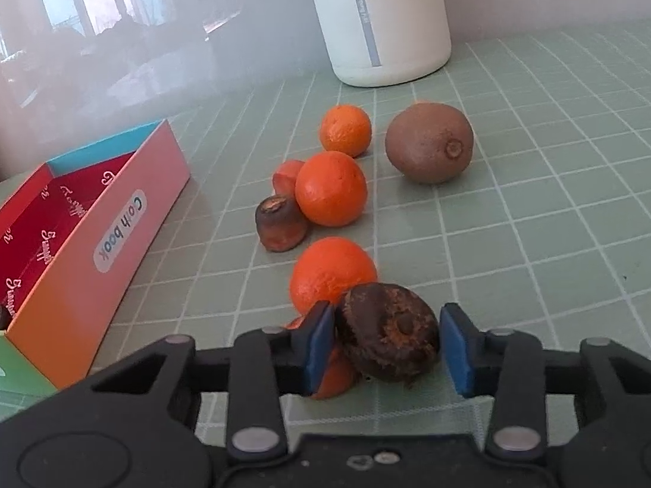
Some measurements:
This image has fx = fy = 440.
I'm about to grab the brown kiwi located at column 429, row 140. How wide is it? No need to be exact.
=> ~52 mm
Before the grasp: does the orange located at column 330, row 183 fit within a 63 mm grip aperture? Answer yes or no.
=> yes
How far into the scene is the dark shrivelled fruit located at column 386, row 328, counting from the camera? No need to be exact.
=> ~140 mm
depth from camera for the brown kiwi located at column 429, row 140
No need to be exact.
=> ~239 mm
